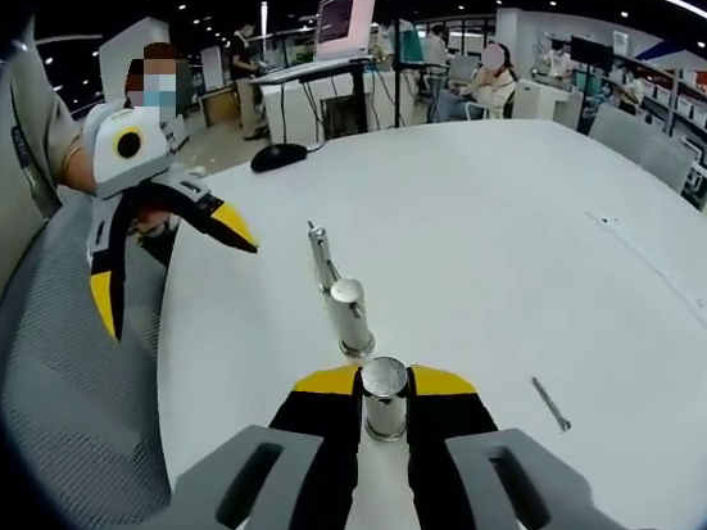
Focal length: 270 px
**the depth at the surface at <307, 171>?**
43.3 cm.

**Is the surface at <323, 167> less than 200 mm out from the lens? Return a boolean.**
False

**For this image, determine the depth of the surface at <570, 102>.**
Close to 222.7 cm.

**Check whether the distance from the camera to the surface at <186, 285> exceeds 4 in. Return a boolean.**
True

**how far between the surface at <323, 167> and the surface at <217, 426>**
That's roughly 40.4 cm.

